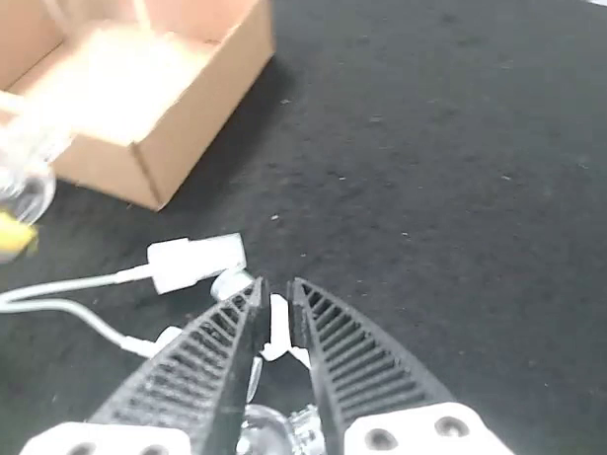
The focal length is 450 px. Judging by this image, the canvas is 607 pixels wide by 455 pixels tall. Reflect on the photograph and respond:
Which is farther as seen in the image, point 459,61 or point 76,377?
point 459,61

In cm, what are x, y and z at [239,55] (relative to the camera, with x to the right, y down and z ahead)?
(-3.9, -10.4, 26.8)

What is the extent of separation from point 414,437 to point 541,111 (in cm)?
26.3

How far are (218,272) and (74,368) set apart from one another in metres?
0.073

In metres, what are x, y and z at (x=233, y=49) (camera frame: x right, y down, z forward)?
(-0.041, -0.104, 0.259)

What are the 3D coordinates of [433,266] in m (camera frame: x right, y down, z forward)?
(0.064, 0.020, 0.221)

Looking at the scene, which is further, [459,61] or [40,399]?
[459,61]

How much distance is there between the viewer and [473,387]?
0.191m

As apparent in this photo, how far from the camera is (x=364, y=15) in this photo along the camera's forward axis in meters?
0.328

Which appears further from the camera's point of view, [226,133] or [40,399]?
[226,133]

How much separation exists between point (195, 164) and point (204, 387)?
183 mm

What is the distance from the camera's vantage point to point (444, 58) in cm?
30.3

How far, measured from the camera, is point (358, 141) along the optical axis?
26.4 centimetres

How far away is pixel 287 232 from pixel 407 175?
0.077 m

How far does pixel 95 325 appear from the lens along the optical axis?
0.203 meters

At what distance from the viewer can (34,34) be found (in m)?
0.298

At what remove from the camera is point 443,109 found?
27.8 centimetres

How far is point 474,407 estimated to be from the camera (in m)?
0.187

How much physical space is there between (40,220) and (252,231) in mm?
110

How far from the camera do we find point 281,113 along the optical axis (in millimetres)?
276

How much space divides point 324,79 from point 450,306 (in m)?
0.167
